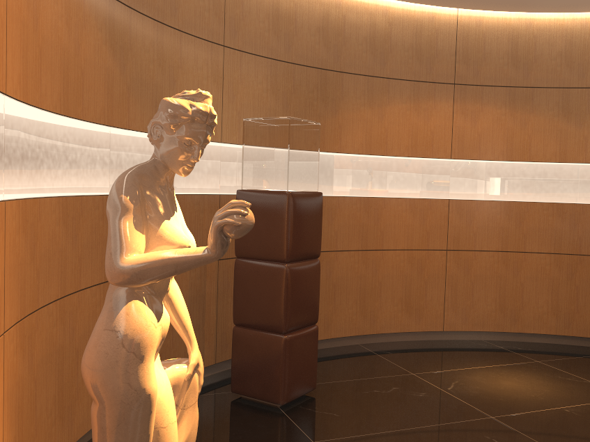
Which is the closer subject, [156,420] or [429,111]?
[156,420]

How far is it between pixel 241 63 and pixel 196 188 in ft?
3.64

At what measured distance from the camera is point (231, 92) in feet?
16.0

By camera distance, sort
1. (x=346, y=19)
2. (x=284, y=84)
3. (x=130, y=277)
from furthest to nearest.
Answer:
1. (x=346, y=19)
2. (x=284, y=84)
3. (x=130, y=277)

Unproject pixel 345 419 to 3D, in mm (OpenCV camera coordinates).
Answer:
(338, 1318, 4108)

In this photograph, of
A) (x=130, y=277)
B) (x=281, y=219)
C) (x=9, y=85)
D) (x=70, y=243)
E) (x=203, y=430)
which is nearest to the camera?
(x=130, y=277)

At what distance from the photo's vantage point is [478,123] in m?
6.18

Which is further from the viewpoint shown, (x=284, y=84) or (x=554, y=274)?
(x=554, y=274)

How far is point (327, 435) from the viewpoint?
3.84m

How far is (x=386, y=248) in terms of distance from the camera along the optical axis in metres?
6.05

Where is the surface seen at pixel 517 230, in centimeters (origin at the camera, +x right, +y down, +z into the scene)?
(226, 10, 625)

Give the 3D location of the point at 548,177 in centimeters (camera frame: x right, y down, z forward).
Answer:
(256, -44, 619)

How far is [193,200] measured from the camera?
181 inches

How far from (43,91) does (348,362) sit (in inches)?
140

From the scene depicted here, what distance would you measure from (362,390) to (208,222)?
1.74 meters

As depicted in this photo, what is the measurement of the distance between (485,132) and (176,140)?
4898 mm

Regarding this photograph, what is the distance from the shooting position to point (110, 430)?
1.77 m

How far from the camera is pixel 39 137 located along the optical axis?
281cm

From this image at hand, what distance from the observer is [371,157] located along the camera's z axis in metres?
5.92

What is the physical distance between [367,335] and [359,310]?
31 cm

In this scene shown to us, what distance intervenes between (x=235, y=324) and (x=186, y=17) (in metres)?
2.21

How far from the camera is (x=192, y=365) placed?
2.18m

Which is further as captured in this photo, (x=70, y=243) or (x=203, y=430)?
(x=203, y=430)
